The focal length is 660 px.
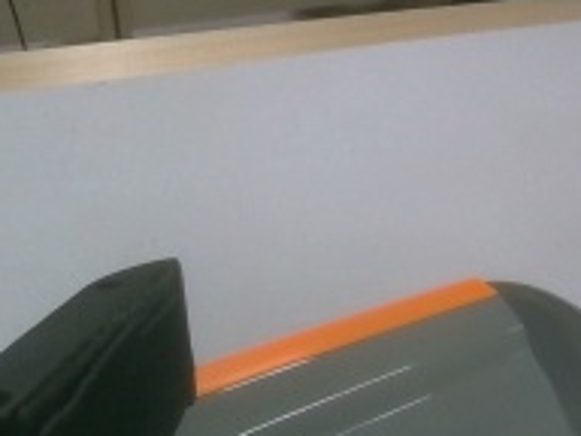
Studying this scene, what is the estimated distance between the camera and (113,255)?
264 mm

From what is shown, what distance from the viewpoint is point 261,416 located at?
0.196m

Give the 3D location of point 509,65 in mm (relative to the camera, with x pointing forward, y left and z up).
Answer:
(430, -148, 104)

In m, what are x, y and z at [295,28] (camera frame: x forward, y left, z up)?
(0.506, -0.005, 0.141)

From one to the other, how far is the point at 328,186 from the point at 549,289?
0.362ft

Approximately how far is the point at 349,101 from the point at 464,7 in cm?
26.4

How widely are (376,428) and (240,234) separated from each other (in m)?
0.108

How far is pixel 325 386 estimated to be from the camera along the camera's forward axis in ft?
0.674

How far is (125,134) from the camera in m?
0.335

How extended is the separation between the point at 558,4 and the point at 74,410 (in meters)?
0.636

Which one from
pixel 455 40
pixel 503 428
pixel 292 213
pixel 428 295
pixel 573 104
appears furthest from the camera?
pixel 455 40

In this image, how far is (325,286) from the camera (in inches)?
9.86

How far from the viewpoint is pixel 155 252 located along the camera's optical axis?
265 mm

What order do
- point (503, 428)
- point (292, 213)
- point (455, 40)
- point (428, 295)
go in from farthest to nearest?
1. point (455, 40)
2. point (292, 213)
3. point (428, 295)
4. point (503, 428)

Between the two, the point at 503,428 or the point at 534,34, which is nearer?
the point at 503,428

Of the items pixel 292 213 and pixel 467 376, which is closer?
pixel 467 376

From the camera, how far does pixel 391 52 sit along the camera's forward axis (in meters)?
0.431

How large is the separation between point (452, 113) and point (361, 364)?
0.203m

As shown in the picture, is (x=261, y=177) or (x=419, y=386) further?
(x=261, y=177)

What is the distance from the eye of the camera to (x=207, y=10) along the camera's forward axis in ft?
5.063

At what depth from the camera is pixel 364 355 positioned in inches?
8.47

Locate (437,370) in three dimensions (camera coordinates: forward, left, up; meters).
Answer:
(0.210, -0.048, -0.050)

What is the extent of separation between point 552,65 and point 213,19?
1224 mm
